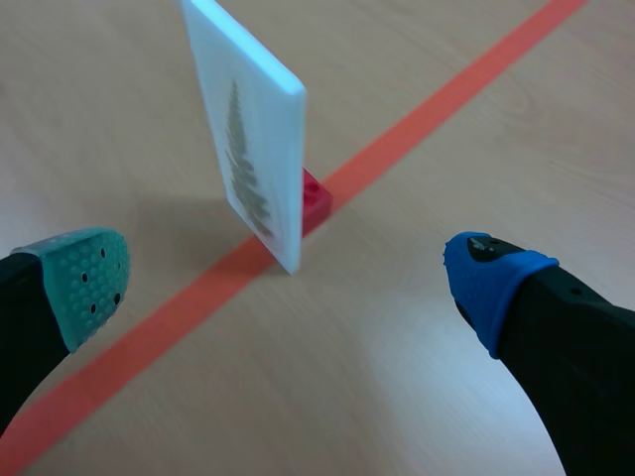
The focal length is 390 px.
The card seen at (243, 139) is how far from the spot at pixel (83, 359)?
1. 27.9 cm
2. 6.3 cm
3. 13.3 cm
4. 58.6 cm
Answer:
3
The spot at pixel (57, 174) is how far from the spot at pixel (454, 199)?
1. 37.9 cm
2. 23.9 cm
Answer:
2
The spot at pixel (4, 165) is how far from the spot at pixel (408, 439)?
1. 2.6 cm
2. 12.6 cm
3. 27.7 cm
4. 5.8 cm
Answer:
3
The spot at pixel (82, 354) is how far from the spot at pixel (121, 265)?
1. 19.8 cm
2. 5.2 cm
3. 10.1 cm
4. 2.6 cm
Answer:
3
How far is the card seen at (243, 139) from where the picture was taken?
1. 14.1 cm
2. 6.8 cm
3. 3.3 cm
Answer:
1
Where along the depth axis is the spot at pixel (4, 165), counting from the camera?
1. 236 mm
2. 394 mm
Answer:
1
